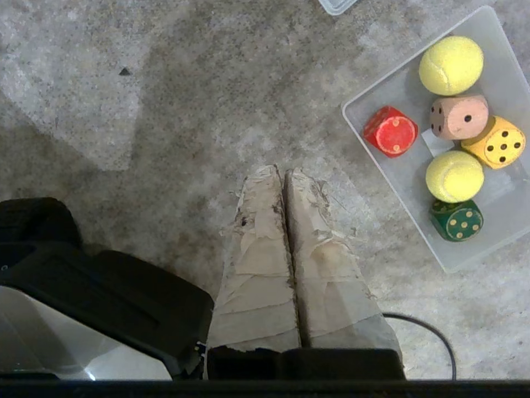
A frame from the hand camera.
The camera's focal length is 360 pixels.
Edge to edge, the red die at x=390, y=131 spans 5.9 cm.
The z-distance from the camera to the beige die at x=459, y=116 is 41.1 cm.
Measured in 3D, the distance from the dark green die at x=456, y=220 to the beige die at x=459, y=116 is 13.4 cm.
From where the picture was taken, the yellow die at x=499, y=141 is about 42.0 cm away.
